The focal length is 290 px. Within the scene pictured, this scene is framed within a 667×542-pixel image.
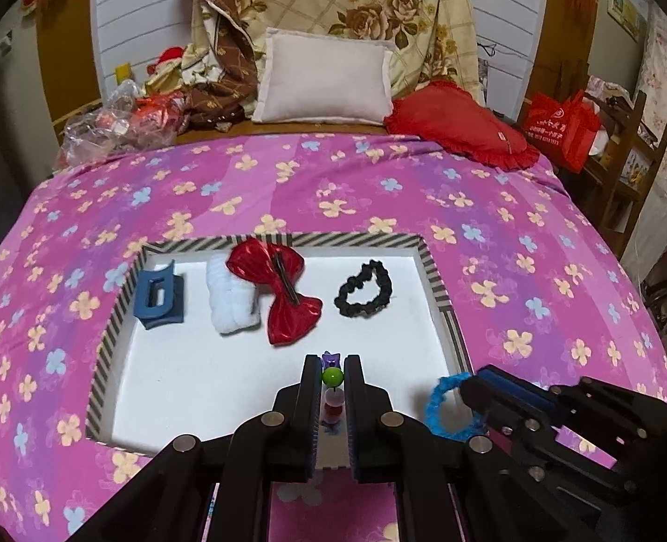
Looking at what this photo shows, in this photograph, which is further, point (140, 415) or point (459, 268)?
point (459, 268)

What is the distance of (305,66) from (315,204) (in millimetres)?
597

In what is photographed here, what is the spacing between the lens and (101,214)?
388 mm

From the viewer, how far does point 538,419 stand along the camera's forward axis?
9.2 cm

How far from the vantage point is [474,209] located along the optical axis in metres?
0.432

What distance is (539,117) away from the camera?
2.846 feet

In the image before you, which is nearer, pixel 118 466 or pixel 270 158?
pixel 118 466

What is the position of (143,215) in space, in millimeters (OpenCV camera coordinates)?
(-305, -95, 382)

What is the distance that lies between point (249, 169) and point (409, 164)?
11.82 inches

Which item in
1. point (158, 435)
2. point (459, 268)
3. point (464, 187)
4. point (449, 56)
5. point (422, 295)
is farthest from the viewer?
point (449, 56)

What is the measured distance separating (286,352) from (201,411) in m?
0.096

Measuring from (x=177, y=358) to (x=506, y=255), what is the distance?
17.14 inches

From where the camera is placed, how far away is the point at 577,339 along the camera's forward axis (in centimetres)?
27.0

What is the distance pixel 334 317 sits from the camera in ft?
0.912

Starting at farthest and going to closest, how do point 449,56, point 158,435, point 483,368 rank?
point 449,56, point 158,435, point 483,368

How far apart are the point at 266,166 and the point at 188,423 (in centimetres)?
41.4

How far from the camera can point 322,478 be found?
0.178 meters

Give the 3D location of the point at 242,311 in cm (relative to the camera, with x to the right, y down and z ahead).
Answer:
(-8.0, 3.5, 24.0)

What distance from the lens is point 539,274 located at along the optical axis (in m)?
0.343

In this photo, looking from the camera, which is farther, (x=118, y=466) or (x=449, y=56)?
(x=449, y=56)

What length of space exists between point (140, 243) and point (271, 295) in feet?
0.734

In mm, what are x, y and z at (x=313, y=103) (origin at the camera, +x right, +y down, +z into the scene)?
(-56, -474, 707)

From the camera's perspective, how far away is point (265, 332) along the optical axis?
0.262m
